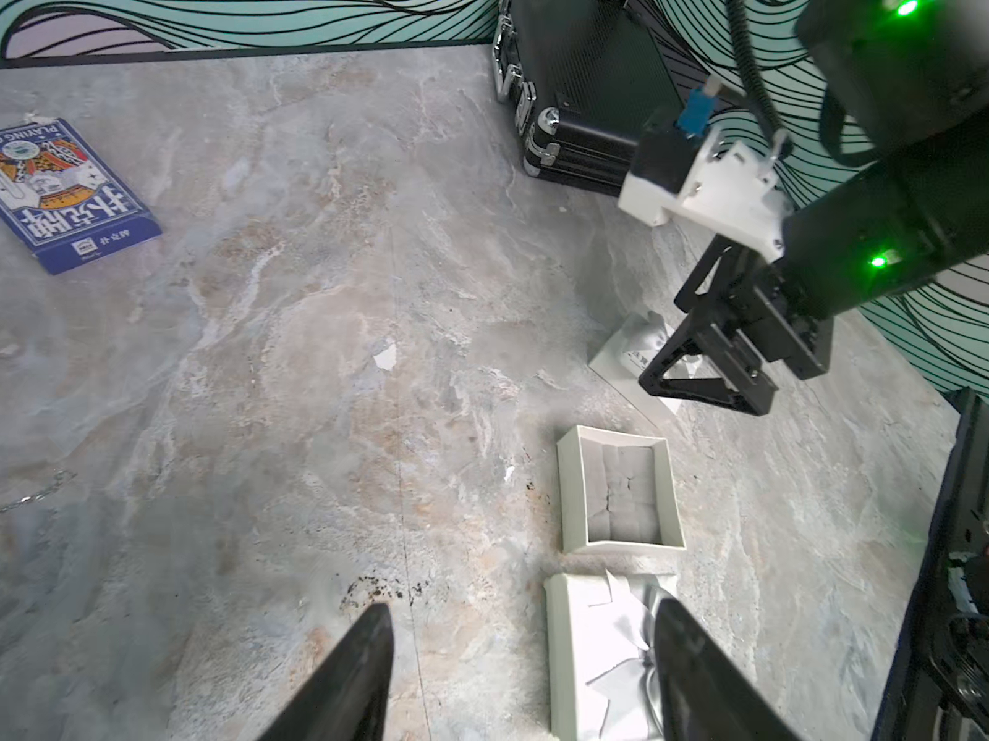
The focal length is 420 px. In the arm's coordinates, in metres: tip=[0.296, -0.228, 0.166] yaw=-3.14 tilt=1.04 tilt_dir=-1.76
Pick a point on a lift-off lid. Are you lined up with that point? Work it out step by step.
Lift-off lid: at (627, 351)
Going straight down, the gripper lands at: (431, 631)
Offset right in the image ~ 0.132 m
Offset up in the image ~ 0.184 m
Image right, in the arm's axes = (cos(yaw), sin(yaw)) = (cos(-3.14), sin(-3.14)) = (-1.000, -0.002)
Image up, in the arm's axes = (-sin(yaw), cos(yaw)) = (0.002, -1.000)
Move = offset right * image right + offset up * image up = 0.132 * (-1.000, -0.002) + 0.184 * (0.002, -1.000) = (-0.132, -0.184) m
Goal = tip + move = (0.296, -0.228) + (-0.132, -0.184) = (0.164, -0.412) m
Length of the move = sqrt((-0.132)**2 + (-0.184)**2) = 0.226 m
Lined up (within 0.02 m)? 0.226 >= 0.02, so no
